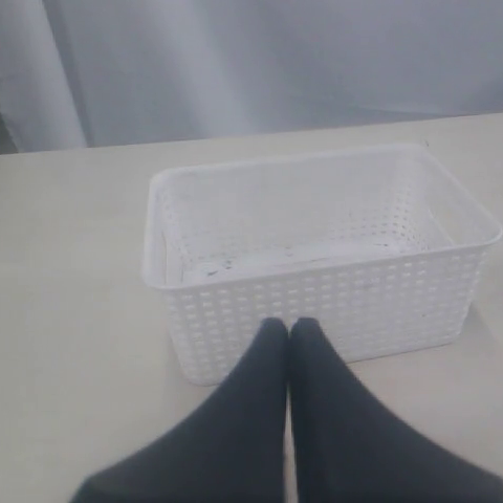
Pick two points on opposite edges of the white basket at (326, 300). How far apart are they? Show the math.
True size: about 20.0 cm
Edges: (144, 282), (494, 243)
Size in pixels = sqrt((494 - 144)^2 + (282 - 243)^2) = 352 px
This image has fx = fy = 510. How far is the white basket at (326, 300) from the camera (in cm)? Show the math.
Depth = focal length * true size / size in pixels = 510 * 20.0 / 352 = 29.0 cm
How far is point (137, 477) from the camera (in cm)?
5.6
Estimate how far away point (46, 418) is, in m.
0.329
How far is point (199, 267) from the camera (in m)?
0.438
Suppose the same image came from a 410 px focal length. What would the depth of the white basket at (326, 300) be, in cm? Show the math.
Depth = focal length * true size / size in pixels = 410 * 20.0 / 352 = 23.3 cm
